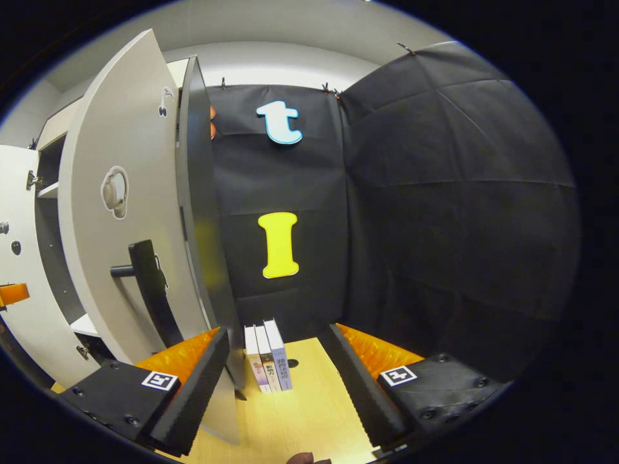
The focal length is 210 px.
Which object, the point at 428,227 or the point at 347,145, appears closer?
the point at 428,227

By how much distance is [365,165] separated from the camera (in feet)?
2.666

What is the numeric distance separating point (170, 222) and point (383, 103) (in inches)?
33.89

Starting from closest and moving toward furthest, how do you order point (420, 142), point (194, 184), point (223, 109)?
1. point (194, 184)
2. point (420, 142)
3. point (223, 109)

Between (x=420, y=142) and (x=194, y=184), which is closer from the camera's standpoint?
(x=194, y=184)

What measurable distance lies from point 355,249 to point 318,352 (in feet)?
1.740

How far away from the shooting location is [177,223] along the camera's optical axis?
273mm

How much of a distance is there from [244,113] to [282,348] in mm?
1017

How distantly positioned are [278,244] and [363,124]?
706 millimetres

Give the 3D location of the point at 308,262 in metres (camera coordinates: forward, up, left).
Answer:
(0.898, -0.152, 0.002)

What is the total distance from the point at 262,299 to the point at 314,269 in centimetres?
27.6

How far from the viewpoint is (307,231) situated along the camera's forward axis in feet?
2.908

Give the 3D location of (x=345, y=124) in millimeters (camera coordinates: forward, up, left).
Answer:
(883, 595, -199)

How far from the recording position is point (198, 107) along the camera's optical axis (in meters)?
0.354

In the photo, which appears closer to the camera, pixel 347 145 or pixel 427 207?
pixel 427 207

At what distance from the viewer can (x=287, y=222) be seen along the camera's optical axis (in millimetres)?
843

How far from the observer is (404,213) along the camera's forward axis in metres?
0.678

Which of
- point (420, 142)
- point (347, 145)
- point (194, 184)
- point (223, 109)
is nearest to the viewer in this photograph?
point (194, 184)

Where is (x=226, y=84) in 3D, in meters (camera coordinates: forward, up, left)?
(0.732, 0.869, 0.373)

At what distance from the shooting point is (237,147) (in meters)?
0.746

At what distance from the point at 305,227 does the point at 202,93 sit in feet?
2.274

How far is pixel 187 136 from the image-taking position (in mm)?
281

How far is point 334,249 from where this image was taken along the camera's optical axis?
949mm
